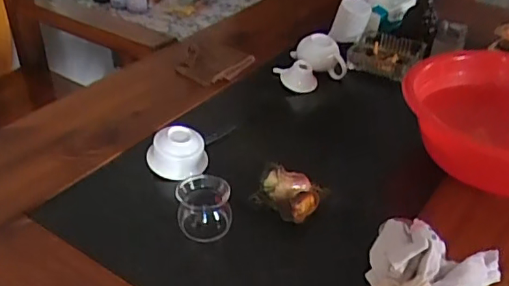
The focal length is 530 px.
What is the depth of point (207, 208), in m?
0.61
